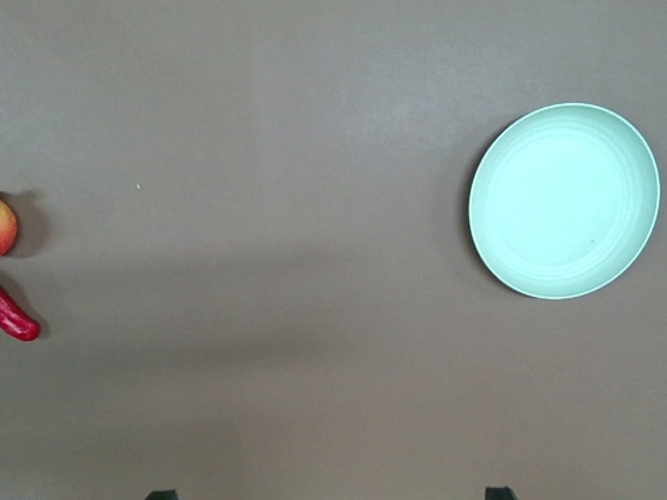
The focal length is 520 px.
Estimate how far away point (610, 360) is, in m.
0.67
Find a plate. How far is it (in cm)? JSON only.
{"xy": [567, 183], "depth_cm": 60.8}
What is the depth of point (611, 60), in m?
0.58
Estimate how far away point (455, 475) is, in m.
0.71
